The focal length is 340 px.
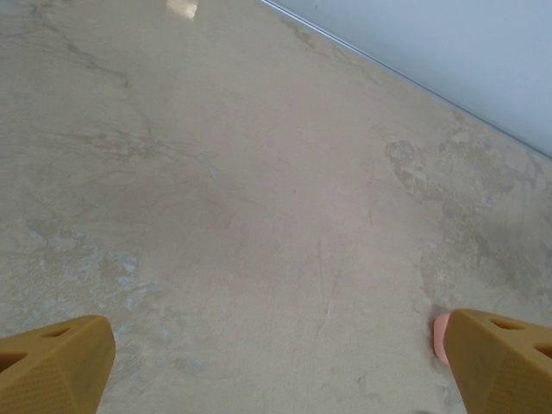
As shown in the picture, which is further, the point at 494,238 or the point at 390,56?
the point at 390,56

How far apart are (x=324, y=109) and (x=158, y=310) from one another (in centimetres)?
27.3

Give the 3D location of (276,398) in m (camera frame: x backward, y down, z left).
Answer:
(-0.231, 0.135, -0.003)

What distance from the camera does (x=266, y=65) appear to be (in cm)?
37.0

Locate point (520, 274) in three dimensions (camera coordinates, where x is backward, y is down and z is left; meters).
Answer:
(-0.412, 0.087, -0.307)

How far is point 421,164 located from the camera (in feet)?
1.371

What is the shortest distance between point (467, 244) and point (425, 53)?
0.336 meters

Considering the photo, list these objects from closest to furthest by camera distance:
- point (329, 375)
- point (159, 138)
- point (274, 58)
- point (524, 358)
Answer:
point (524, 358) < point (329, 375) < point (159, 138) < point (274, 58)

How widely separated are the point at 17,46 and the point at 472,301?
477 millimetres

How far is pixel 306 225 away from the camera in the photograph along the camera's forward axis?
0.303 m

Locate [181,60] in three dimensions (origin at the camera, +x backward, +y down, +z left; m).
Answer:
(-0.320, -0.138, 0.087)

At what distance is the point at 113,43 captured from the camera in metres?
0.295

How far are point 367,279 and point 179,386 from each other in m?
0.182

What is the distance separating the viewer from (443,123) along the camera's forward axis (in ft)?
1.579

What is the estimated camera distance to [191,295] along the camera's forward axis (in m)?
0.236

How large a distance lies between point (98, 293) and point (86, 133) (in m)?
0.121

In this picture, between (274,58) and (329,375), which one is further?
(274,58)

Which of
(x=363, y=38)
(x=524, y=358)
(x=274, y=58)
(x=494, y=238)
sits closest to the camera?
(x=524, y=358)

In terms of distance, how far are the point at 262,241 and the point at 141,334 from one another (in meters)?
0.112

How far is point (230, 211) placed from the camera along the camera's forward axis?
0.907 ft

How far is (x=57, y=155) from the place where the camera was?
0.236 metres

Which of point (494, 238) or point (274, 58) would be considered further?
point (494, 238)

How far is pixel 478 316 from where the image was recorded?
0.084 meters
